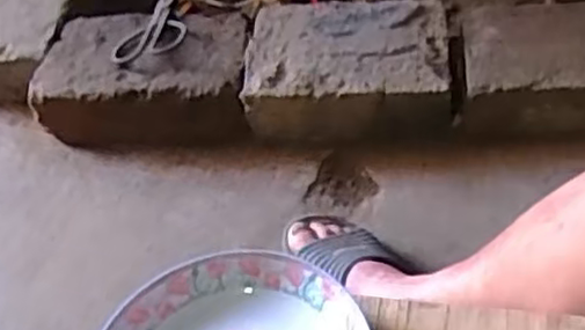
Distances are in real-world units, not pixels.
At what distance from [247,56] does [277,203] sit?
212mm

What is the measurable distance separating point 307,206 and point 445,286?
1.068ft

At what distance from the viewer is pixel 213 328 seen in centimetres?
54.3

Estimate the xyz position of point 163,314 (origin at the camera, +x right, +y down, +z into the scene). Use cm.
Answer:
(-8.5, 10.0, 54.8)

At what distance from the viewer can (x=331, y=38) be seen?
3.515 feet

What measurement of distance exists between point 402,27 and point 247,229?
346 mm

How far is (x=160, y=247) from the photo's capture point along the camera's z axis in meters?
0.998

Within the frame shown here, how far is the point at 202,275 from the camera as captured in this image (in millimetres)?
551

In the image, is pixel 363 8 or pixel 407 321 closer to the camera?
pixel 407 321

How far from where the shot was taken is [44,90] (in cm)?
110.0

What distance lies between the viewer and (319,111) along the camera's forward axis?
1.032 metres

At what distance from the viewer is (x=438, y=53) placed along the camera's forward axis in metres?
1.037

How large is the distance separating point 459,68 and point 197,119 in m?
0.374

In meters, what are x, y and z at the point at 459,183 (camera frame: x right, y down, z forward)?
(0.210, 0.023, 0.987)

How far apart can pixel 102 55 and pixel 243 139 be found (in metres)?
0.243

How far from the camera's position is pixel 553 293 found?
22.77 inches

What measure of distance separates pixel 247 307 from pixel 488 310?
16.3 centimetres

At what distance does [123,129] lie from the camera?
1.112 m

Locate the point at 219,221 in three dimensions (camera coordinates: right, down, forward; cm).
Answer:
(-8.9, 7.0, 101.1)
